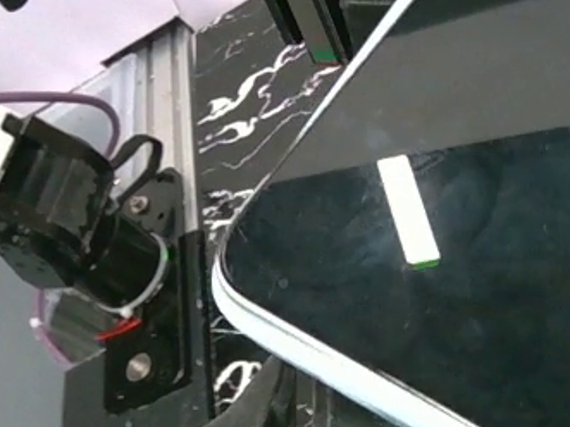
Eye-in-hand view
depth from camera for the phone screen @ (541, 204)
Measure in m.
0.102
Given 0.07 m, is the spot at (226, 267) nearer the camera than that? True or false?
False
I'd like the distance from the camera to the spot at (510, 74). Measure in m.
0.118
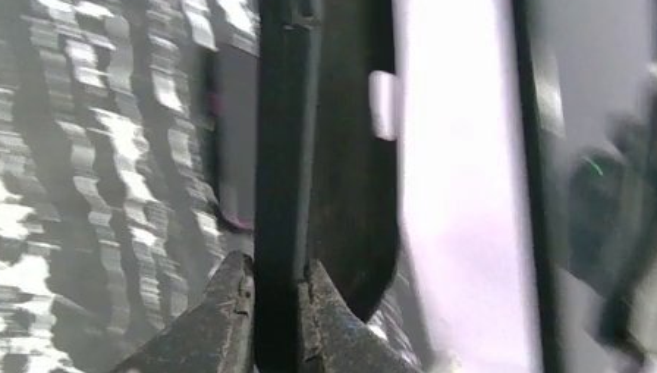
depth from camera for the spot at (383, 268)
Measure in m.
0.175
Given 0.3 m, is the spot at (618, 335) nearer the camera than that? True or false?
True
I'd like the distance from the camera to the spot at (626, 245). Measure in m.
0.193
